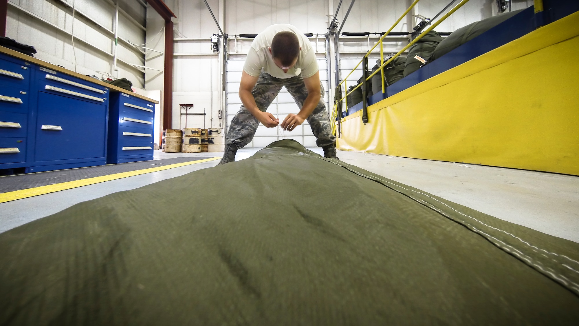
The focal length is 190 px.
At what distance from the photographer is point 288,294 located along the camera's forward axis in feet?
0.85

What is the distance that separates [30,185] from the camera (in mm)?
1302

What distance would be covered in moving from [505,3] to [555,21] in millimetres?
10897

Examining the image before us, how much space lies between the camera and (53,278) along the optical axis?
0.25 meters

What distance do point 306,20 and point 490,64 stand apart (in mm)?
8242

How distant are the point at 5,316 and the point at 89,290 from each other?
63 millimetres

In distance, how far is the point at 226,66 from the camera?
7.88m

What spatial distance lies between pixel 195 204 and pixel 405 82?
350cm

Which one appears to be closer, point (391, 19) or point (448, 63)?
point (448, 63)

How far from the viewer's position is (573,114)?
53.1 inches

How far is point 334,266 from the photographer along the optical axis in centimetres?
30

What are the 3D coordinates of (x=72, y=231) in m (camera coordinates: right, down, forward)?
(-0.37, 0.12, 0.33)

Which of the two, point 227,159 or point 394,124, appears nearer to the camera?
point 227,159

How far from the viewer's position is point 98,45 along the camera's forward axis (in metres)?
5.93

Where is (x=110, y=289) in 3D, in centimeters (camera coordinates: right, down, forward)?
(-22, 16, 24)

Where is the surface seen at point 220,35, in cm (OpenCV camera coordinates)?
(-277, -507, 777)

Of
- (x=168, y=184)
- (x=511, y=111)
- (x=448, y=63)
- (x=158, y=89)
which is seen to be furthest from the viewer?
(x=158, y=89)

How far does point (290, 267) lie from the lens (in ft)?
0.97

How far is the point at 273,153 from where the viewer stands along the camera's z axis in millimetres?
1140

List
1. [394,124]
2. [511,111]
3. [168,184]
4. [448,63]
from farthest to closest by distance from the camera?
[394,124] → [448,63] → [511,111] → [168,184]

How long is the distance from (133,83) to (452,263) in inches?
377

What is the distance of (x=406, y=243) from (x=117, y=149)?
3.64 m

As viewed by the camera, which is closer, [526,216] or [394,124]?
[526,216]
